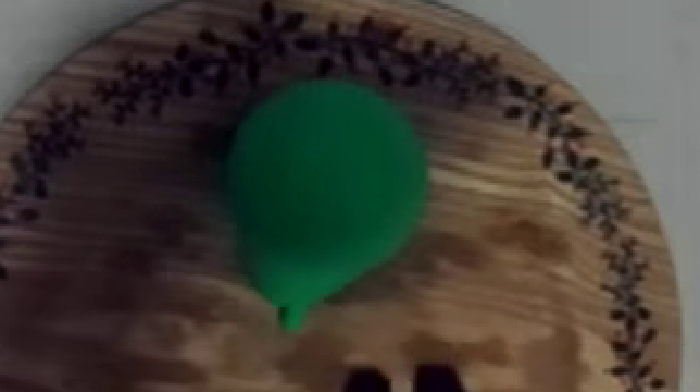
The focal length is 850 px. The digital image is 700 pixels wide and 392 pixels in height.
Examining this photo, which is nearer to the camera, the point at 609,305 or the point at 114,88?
the point at 114,88

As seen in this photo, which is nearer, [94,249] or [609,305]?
[94,249]

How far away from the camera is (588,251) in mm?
323

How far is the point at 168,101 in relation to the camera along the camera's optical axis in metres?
0.288

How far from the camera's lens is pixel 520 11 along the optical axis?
313 millimetres

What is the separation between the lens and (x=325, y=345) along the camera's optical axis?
313 millimetres

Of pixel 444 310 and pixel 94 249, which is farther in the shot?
pixel 444 310

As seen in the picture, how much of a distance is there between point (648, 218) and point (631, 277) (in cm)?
2.5

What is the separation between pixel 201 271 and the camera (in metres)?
0.302

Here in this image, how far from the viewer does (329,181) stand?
25.3 cm

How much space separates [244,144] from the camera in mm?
262

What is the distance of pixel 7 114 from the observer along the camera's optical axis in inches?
10.85

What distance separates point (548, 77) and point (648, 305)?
0.338 ft

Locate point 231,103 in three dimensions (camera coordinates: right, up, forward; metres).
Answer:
(-0.041, 0.032, 0.293)

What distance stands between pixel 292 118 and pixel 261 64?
4.4 centimetres

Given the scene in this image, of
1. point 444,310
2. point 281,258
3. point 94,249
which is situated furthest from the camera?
point 444,310

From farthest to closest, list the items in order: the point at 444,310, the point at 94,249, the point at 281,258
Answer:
1. the point at 444,310
2. the point at 94,249
3. the point at 281,258

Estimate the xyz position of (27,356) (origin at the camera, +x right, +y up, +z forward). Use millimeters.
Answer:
(-118, -57, 288)

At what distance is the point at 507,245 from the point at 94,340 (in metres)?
0.159

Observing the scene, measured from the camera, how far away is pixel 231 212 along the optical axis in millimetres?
273

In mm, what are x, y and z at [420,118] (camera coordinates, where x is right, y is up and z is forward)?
(26, 28, 306)

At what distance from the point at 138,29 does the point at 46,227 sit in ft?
0.248
